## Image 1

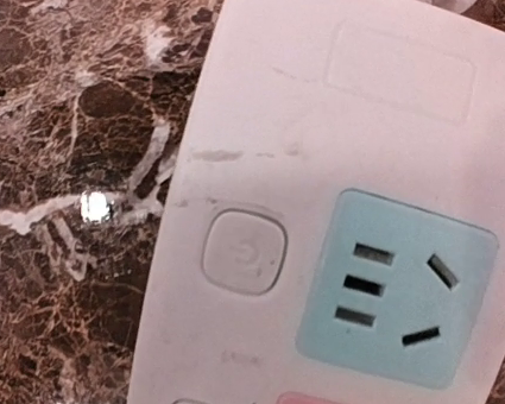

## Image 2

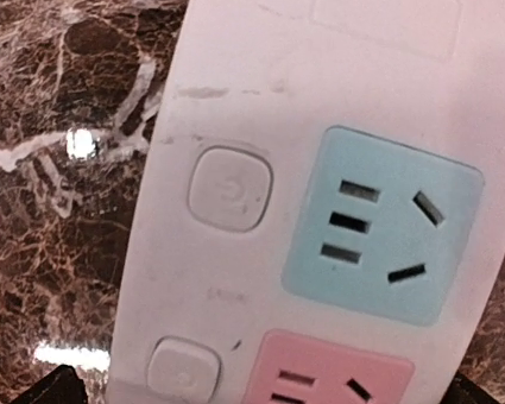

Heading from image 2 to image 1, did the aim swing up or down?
Up
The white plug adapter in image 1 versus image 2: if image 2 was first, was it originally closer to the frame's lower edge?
No
